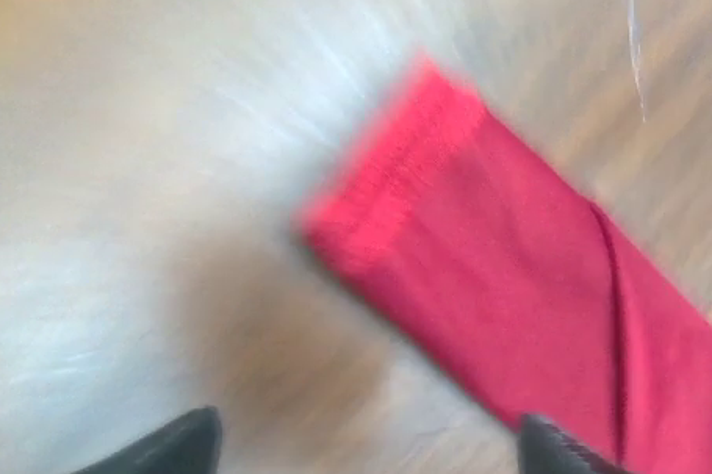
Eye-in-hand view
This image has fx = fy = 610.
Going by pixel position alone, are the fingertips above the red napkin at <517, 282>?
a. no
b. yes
a
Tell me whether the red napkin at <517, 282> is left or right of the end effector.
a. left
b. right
b
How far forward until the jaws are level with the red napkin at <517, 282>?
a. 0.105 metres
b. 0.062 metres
b
